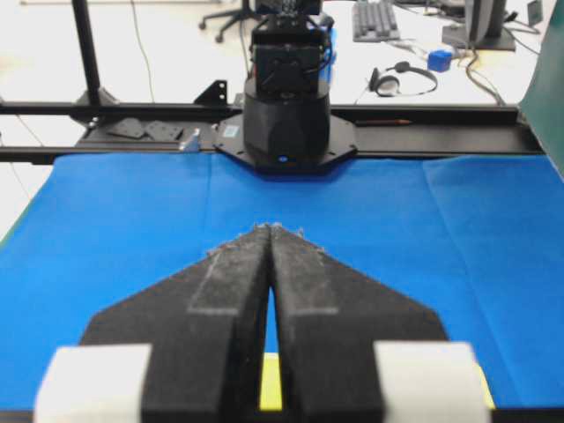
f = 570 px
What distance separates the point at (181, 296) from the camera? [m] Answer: Looks like 0.096 metres.
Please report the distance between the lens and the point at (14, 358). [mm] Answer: About 431 millimetres from the camera.
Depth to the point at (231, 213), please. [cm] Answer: Approximately 59.9 centimetres.
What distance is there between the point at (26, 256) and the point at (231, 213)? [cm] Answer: Around 20.1 centimetres, point to point.
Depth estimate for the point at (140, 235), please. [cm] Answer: Approximately 56.9 centimetres.
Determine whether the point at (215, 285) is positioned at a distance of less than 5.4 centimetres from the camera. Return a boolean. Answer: False
